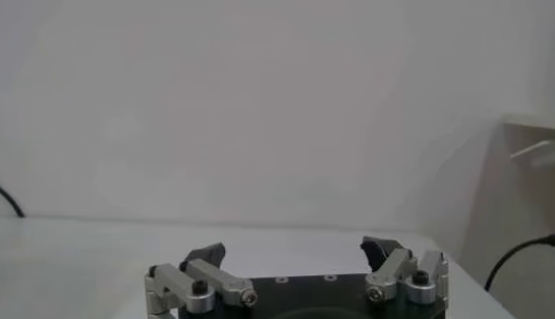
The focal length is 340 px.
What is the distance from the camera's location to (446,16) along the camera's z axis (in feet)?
1.757

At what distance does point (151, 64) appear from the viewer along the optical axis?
1.810 ft

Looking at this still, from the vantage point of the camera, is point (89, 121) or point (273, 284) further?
point (89, 121)

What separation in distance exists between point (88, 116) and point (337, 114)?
423 millimetres

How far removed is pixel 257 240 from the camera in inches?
21.69

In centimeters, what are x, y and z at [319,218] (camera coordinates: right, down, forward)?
(7.6, 10.7, 60.8)

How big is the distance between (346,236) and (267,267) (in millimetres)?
180

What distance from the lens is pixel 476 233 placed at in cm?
61.2

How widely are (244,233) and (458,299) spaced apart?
329 millimetres

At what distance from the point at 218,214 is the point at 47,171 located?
0.311 meters

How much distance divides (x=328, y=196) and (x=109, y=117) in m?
0.401

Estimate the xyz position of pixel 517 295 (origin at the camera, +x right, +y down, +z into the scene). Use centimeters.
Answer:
(43.4, 24.4, 59.2)

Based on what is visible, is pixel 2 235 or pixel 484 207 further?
pixel 484 207

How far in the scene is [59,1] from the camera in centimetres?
53.3

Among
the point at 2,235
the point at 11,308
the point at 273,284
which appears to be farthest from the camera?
the point at 2,235

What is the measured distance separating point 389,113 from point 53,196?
612mm

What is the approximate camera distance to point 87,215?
608mm

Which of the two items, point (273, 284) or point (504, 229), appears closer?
point (273, 284)

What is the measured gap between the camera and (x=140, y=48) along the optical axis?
54.7cm

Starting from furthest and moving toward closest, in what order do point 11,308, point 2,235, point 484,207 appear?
point 484,207
point 2,235
point 11,308

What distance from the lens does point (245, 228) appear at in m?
0.601

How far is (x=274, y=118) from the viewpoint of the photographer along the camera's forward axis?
570 millimetres

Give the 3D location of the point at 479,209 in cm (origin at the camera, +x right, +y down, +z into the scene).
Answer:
(36.6, 9.1, 60.2)
